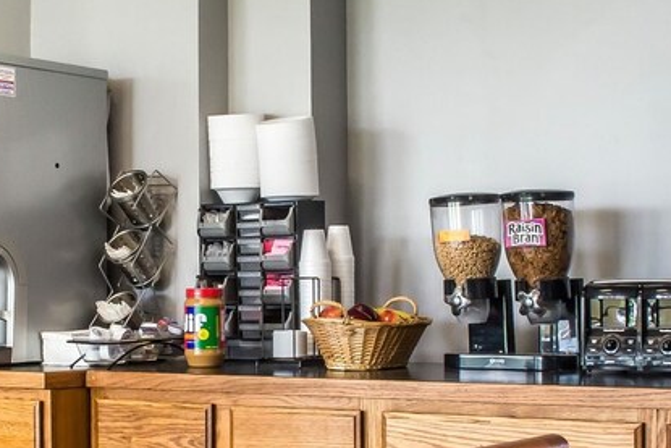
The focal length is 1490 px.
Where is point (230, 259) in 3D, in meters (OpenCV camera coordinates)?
(-0.30, 0.10, 4.27)

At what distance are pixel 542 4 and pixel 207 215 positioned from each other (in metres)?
1.14

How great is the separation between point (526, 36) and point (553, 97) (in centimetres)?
20

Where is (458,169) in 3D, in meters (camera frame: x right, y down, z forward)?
(0.36, -0.16, 4.41)

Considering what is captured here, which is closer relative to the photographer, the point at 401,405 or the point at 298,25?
the point at 401,405

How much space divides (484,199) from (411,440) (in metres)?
0.76

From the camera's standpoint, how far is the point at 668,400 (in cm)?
317

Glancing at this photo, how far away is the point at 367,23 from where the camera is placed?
4.60m

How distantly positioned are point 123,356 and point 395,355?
0.78m

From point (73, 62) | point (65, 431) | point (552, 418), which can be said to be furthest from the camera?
point (73, 62)

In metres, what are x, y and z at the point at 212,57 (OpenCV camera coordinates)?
(-0.38, -0.51, 4.56)

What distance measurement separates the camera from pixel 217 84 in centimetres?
458

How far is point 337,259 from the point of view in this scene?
168 inches

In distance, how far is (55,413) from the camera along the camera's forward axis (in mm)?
3883

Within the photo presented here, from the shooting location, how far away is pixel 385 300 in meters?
4.53

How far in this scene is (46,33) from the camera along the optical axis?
487 cm

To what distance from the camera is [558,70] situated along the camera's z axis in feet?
13.9

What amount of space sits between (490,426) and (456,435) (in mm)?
88

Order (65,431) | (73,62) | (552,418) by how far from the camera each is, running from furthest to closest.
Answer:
1. (73,62)
2. (65,431)
3. (552,418)

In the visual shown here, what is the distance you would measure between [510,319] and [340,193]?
32.8 inches

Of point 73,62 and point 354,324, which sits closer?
point 354,324

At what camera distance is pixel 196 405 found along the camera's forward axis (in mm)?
3790

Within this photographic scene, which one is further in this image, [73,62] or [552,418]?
[73,62]
